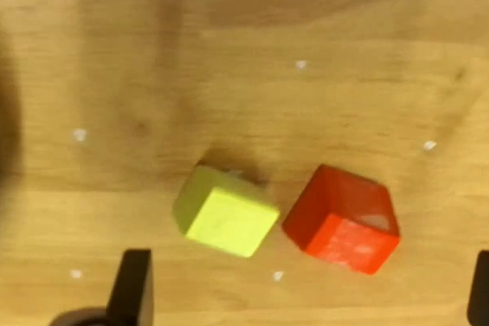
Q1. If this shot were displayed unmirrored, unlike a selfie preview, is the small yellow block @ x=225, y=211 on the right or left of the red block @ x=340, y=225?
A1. left

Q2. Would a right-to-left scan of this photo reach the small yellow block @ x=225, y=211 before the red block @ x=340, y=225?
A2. no

